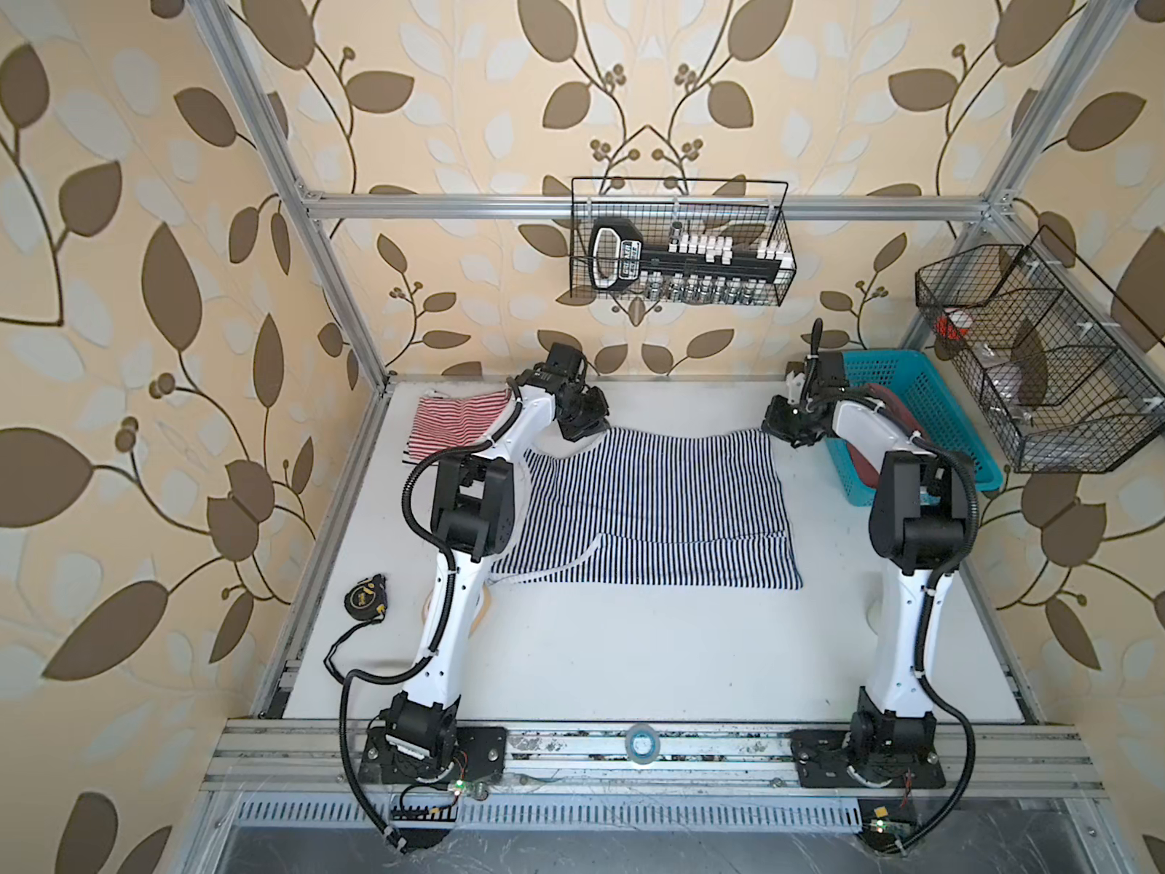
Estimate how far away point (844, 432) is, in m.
0.772
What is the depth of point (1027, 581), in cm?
86.9
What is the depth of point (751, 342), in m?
1.192
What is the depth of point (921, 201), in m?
0.932
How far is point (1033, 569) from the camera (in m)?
0.857
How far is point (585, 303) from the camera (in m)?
1.113
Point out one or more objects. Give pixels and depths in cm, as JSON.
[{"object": "black handled tool in basket", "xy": [619, 259], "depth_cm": 85.3}, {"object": "red white item in basket", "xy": [961, 320], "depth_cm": 88.5}]
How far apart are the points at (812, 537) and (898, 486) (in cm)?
39.9
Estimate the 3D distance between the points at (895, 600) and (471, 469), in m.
0.538
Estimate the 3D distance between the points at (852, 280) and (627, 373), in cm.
50.7
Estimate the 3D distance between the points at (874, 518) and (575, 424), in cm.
50.8
